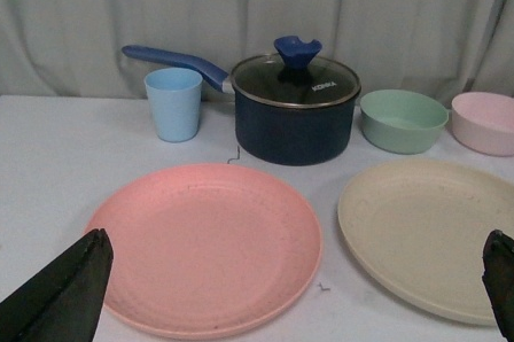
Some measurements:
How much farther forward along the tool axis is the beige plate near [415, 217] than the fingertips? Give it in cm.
Approx. 30.6 cm.
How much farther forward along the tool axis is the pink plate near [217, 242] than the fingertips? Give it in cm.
Approx. 26.6 cm.
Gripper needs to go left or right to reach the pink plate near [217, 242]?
Looks like left.
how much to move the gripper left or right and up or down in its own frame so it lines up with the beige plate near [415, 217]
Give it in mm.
It's 175 mm to the right and 252 mm down.
